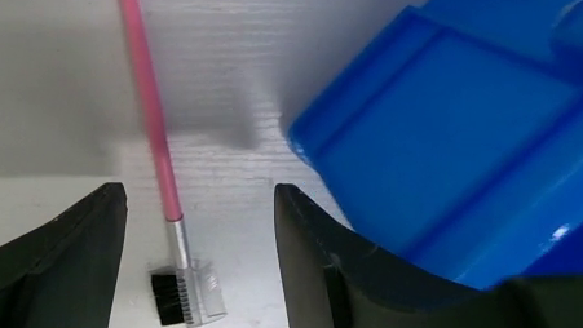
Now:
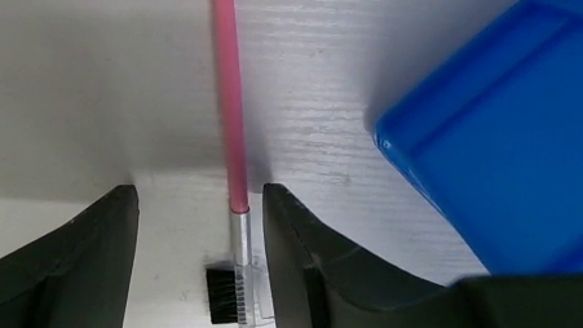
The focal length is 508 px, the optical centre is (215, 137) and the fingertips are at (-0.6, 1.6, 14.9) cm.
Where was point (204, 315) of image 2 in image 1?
[154, 318]
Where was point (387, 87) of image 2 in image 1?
[296, 96]
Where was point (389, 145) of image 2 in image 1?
[301, 149]
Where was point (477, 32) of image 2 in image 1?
[369, 43]
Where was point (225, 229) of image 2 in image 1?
[164, 236]
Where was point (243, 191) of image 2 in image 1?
[175, 200]
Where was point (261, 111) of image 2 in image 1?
[184, 126]
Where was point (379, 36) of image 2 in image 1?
[283, 52]
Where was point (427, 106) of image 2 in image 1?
[329, 111]
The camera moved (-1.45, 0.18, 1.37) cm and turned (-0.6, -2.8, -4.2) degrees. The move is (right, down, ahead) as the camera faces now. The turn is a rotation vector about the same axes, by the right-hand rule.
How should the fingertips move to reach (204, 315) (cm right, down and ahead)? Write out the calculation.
Same point in image 1: (154, 318)
Lens distortion: small
With the camera's turn undone = (154, 318) rotated by (0.6, 2.8, 4.2) degrees = (166, 307)
Disparity in x = 166 - 204 = -38 px
Pixels from centre = 166 - 215 = -49 px
Depth = (focal length × move right - pixels from centre × move ahead) / disparity = (508 × (-1.45) - (-49) × 1.37) / (-38) = (-736.6 - (-67.13)) / (-38) = -669.47 / (-38) = 17.6 cm
Right of the camera = (x - centre x) × depth / focal length = (204 - 215) × 17.6 / 508 = -0.4 cm
Down from the camera = (y - centre y) × depth / focal length = (315 - 137) × 17.6 / 508 = 6.2 cm
From the fingertips = (right, down, depth) - fingertips = (-0.4, 6.2, 17.6) - (-0.6, 1.6, 14.9) = (0.2, 4.6, 2.7) cm
Is that point where the fingertips would close? no
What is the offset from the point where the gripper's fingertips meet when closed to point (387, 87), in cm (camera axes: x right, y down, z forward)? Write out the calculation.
Same point in image 1: (296, 96)
Lens distortion: small
With the camera's turn undone = (296, 96) rotated by (0.6, 2.8, 4.2) degrees = (325, 97)
Disparity in x = 325 - 387 = -62 px
Pixels from centre = 325 - 215 = 110 px
Depth = (focal length × move right - pixels from centre × move ahead) / disparity = (508 × (-1.45) - 110 × 1.37) / (-62) = (-736.6 - 150.7) / (-62) = -887.3 / (-62) = 14.3 cm
Right of the camera = (x - centre x) × depth / focal length = (387 - 215) × 14.3 / 508 = 4.8 cm
Down from the camera = (y - centre y) × depth / focal length = (87 - 137) × 14.3 / 508 = -1.4 cm
From the fingertips = (right, down, depth) - fingertips = (4.8, -1.4, 14.3) - (-0.6, 1.6, 14.9) = (5.4, -3.0, -0.6) cm
Is that point where the fingertips would close? no
